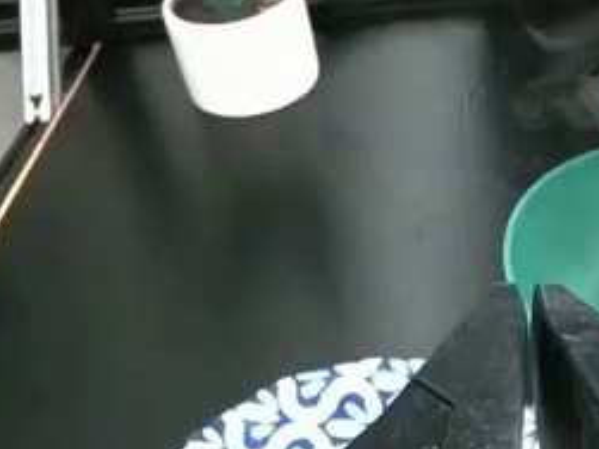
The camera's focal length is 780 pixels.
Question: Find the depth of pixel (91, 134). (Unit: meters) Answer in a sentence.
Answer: The camera sees pixel (91, 134) at a depth of 0.61 m.

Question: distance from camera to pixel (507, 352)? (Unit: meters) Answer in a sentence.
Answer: The camera's distance to pixel (507, 352) comes out to 0.08 m.

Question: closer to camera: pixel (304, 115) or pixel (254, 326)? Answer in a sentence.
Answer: Pixel (304, 115) and pixel (254, 326) differ in depth, and the closer of them is pixel (254, 326).

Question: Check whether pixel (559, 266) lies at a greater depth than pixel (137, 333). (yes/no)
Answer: No.

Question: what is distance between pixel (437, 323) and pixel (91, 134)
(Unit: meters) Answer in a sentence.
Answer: The vector from pixel (437, 323) to pixel (91, 134) has a length of 0.32 m.

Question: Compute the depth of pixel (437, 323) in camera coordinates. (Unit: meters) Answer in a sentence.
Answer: The distance from the camera to pixel (437, 323) is 0.40 m.

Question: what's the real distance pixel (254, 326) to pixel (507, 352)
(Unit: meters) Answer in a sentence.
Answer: A string stretched from pixel (254, 326) to pixel (507, 352) would measure 0.36 m.

